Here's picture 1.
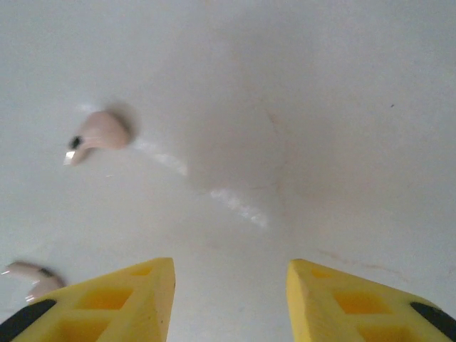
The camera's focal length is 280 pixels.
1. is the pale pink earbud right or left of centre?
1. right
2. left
2
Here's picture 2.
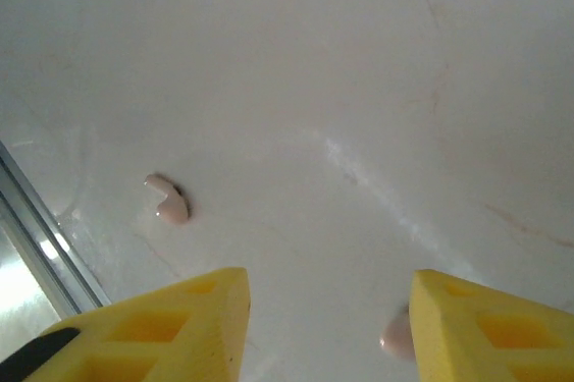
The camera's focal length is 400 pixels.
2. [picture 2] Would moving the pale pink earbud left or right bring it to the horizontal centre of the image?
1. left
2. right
2
